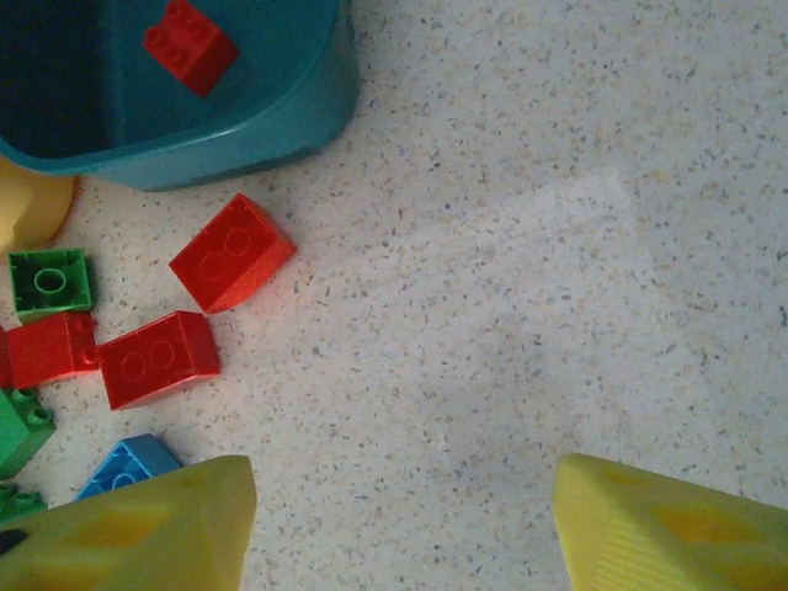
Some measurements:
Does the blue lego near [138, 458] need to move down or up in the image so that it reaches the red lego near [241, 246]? up
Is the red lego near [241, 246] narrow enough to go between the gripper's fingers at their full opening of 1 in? No.
